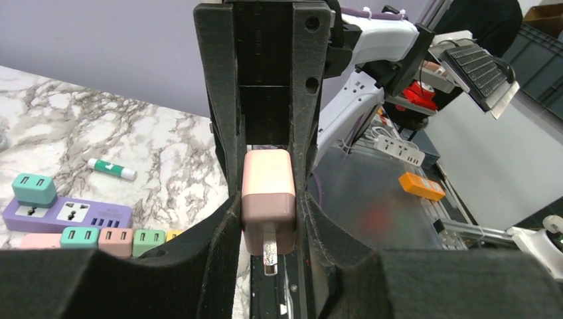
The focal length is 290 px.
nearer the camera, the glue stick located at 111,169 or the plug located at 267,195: The plug.
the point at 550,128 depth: 1877 mm.
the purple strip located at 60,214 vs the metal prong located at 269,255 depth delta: 289 mm.
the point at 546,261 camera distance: 756 mm.
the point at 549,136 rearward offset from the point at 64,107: 1261 mm.
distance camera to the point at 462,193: 2393 mm.
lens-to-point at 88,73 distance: 696 mm.
